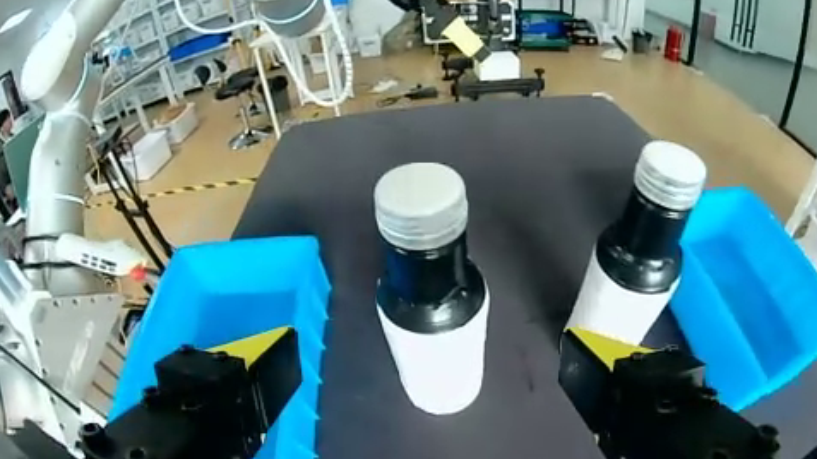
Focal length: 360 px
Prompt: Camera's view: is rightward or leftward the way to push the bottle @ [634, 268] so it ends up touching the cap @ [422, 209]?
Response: leftward

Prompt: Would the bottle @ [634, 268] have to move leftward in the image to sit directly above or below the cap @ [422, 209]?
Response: yes

